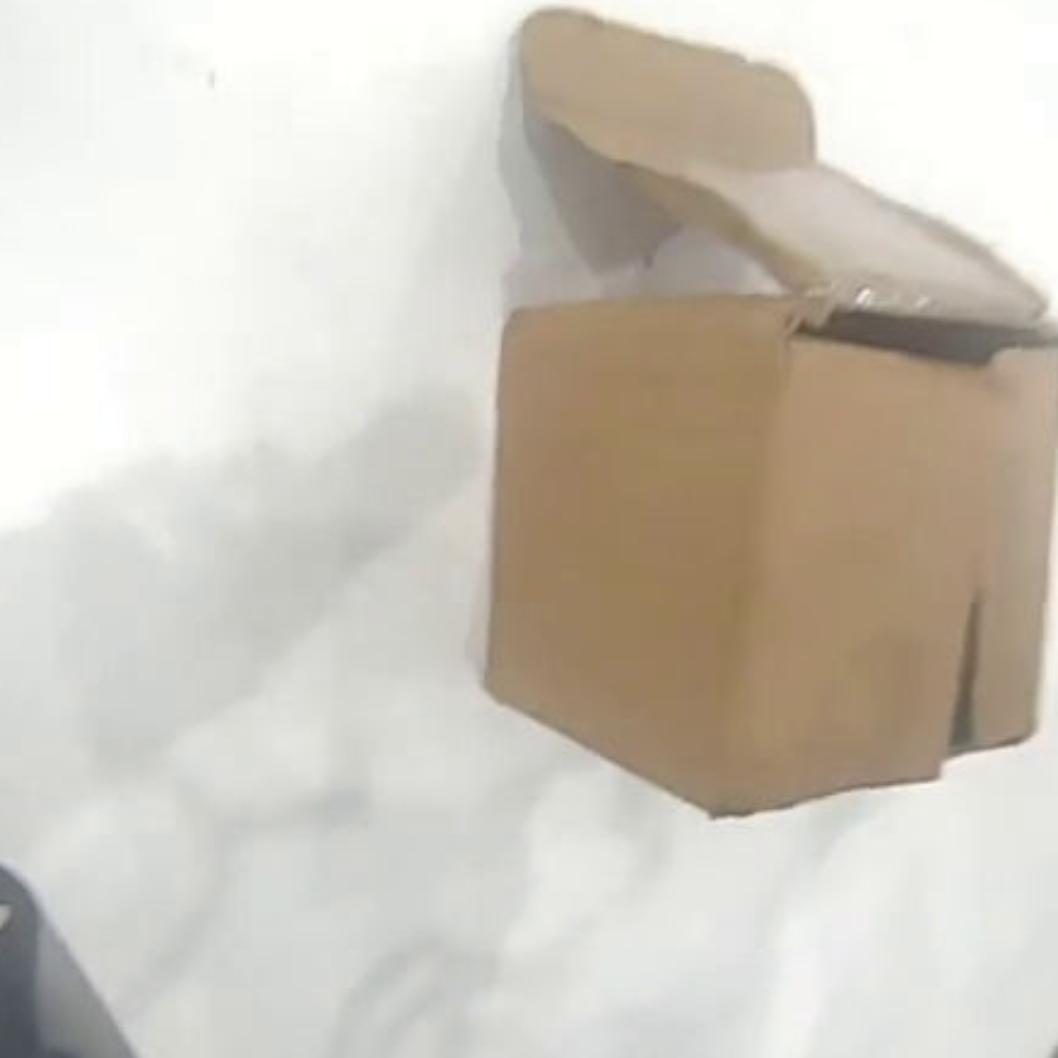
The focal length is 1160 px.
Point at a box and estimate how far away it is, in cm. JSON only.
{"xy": [772, 519], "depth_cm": 18.8}
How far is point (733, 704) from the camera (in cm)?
19.4
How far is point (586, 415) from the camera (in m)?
0.219
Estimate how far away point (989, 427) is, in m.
0.211
